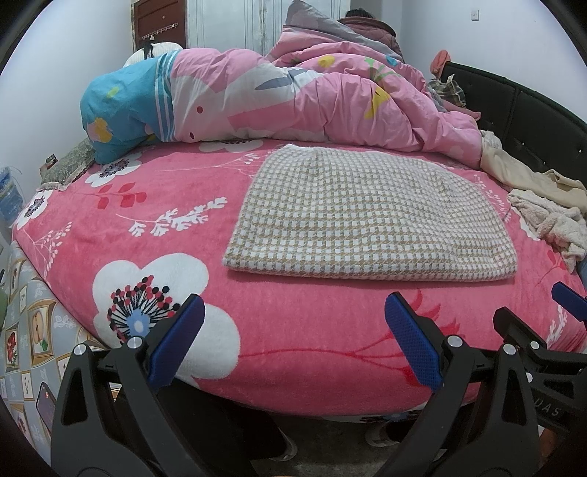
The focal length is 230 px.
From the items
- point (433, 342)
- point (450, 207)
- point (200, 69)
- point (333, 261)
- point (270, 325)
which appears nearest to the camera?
point (433, 342)

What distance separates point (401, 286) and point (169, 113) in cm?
69.9

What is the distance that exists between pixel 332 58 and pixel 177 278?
2.378ft

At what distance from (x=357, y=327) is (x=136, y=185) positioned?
0.545 meters

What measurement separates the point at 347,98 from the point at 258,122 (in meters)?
0.242

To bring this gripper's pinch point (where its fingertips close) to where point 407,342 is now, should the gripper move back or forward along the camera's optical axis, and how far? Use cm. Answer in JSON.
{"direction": "back", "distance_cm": 5.2}

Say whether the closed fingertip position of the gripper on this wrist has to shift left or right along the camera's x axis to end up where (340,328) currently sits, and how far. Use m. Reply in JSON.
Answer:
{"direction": "right", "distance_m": 0.047}

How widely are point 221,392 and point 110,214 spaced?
1.341 feet

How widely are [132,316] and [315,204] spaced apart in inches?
11.78

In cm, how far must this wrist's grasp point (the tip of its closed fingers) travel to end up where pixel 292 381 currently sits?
12.8

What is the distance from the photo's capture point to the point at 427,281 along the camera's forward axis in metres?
0.256

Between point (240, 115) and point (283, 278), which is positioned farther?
point (240, 115)

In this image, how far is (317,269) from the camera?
0.848 feet

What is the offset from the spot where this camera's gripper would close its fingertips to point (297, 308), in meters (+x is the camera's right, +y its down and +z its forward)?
(0.003, 0.046, 0.106)

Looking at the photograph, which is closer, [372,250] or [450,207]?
[372,250]

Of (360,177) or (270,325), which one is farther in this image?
(360,177)

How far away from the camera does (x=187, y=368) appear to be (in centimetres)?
21.2

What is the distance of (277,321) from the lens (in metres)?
0.227

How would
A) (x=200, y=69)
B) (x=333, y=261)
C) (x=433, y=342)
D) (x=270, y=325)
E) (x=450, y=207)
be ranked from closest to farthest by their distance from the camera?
1. (x=433, y=342)
2. (x=270, y=325)
3. (x=333, y=261)
4. (x=450, y=207)
5. (x=200, y=69)

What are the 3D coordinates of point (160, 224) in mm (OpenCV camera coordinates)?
(-230, -16, 337)

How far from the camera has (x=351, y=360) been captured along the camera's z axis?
194mm

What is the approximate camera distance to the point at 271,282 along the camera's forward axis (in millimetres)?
261

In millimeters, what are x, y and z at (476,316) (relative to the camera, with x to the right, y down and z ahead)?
(234, 107, 207)

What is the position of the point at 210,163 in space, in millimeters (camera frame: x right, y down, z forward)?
(-205, -171, 505)

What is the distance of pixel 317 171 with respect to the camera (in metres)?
0.370

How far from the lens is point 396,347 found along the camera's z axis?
0.195 metres

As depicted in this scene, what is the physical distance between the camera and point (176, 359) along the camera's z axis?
0.229ft
